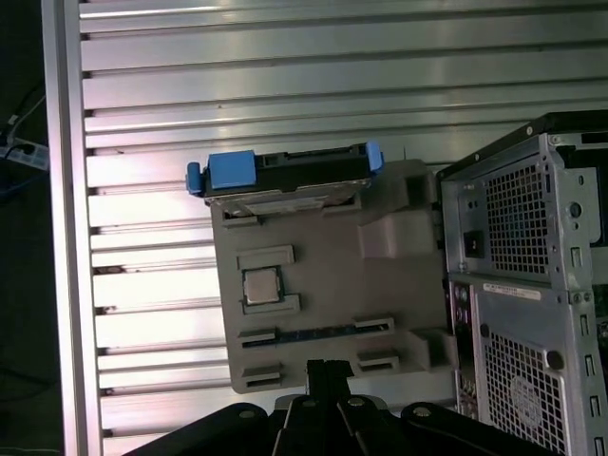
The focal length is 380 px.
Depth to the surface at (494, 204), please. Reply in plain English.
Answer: Around 304 millimetres.
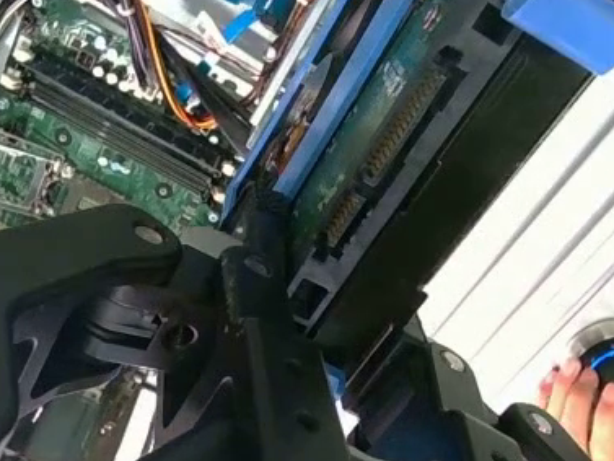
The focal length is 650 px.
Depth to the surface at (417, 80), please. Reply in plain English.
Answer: Around 117 millimetres.
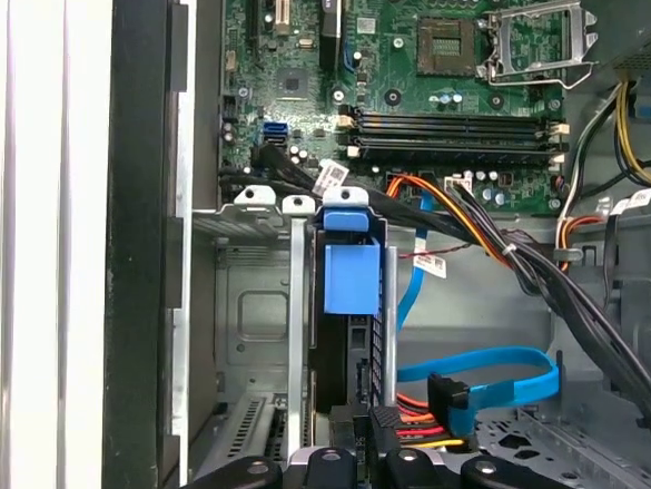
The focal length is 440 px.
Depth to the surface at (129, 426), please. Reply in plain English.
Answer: Around 146 millimetres.
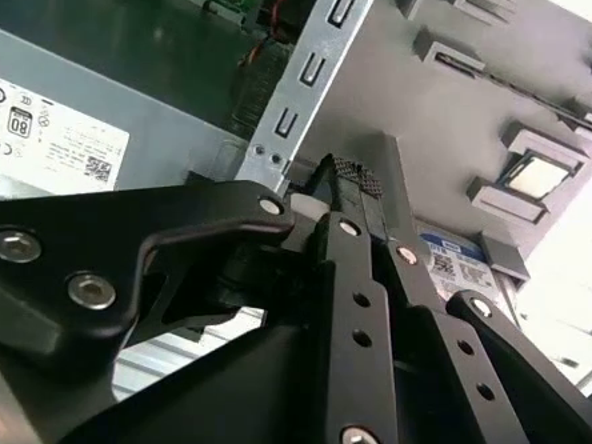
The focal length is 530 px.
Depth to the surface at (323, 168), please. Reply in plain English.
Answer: Around 161 millimetres.
